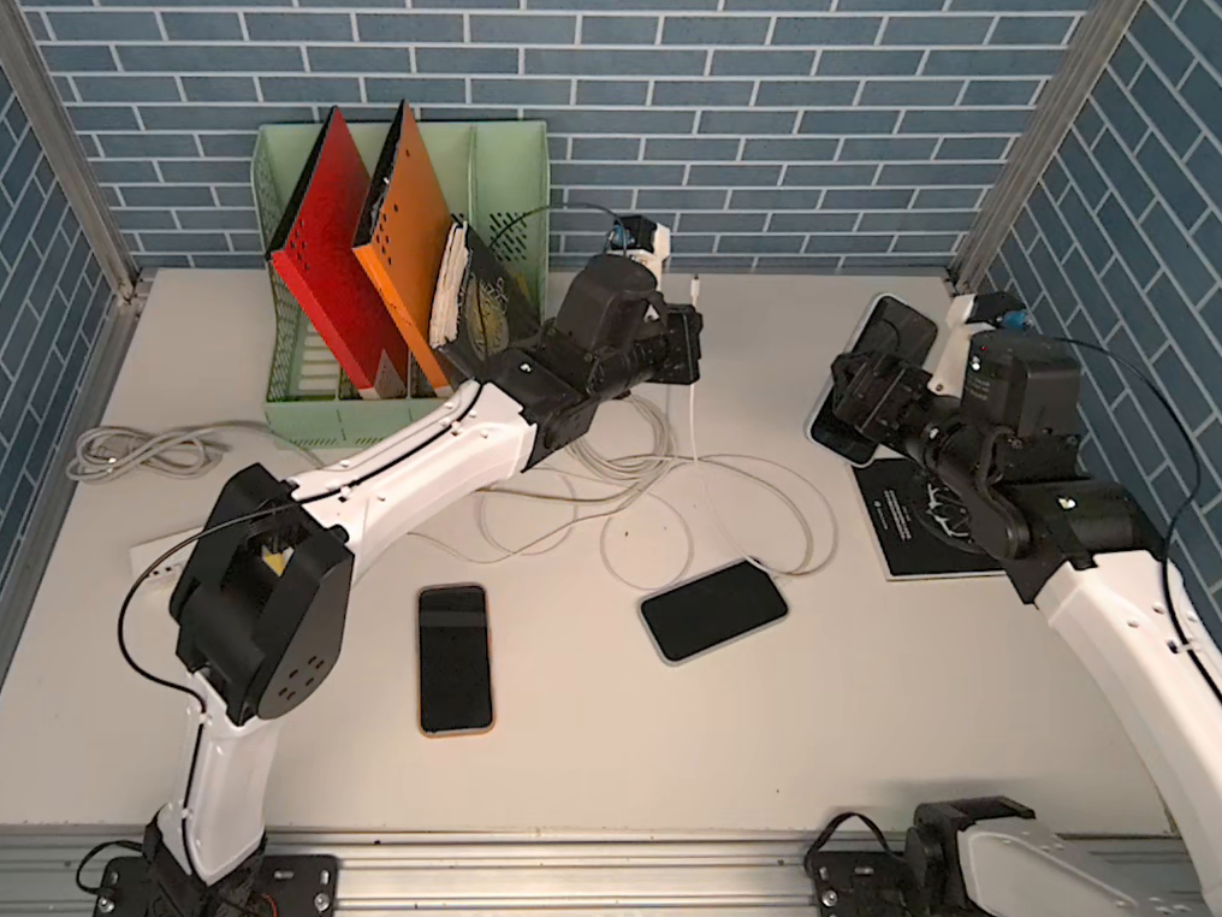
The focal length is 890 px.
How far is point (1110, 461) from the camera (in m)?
0.993
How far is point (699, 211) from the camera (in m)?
1.184
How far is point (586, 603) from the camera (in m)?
0.924
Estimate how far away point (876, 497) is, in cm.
98.9
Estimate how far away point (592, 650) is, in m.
0.894
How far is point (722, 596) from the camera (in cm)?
92.9
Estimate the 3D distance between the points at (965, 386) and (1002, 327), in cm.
10.5
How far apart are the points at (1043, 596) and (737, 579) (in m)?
0.418
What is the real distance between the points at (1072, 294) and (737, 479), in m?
0.462
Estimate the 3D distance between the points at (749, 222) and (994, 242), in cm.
33.8
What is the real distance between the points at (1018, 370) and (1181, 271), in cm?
48.8
